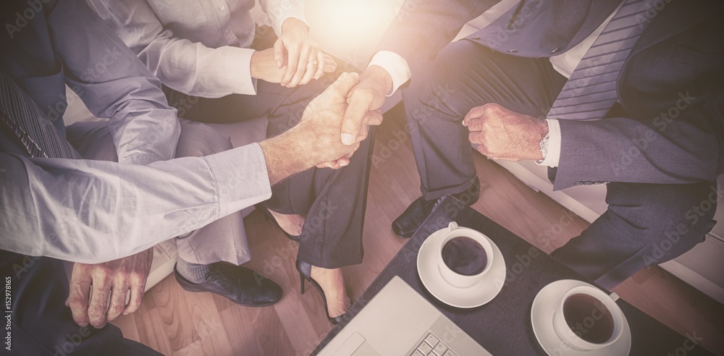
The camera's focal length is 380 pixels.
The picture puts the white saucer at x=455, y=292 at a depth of 22 inches.
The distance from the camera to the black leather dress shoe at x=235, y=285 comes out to 38 inches.
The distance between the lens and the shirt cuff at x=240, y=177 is 25 inches.
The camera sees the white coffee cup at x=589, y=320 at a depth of 21 inches.
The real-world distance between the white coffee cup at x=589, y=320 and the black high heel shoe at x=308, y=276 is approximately 25 inches.
